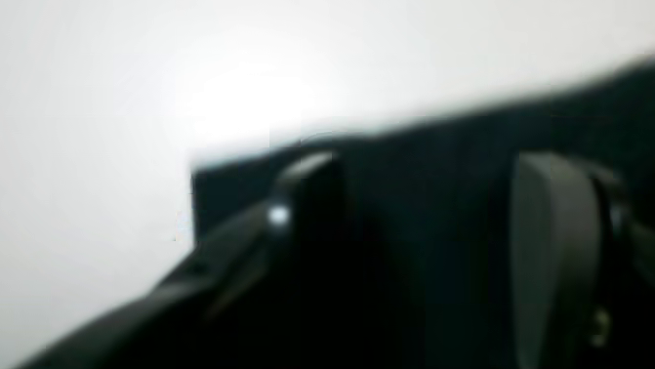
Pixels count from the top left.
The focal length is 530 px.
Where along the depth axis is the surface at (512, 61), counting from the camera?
207 mm.

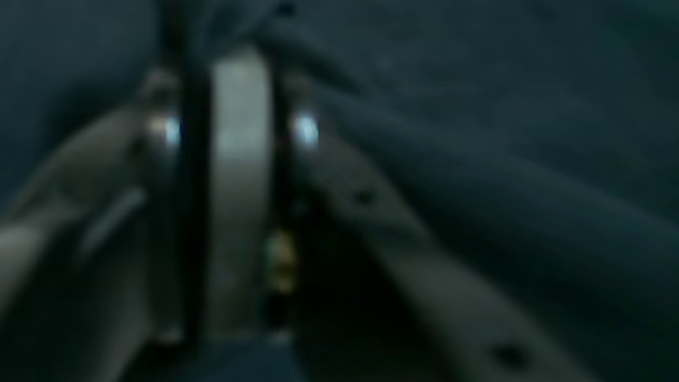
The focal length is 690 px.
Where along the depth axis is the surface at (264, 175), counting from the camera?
100 mm.

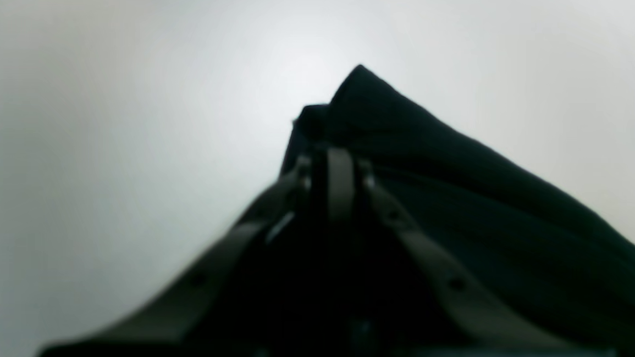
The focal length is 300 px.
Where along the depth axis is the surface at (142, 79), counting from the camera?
119 mm.

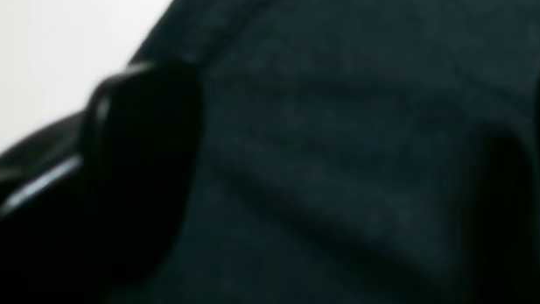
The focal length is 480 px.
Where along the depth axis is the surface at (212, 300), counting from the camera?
106 mm.

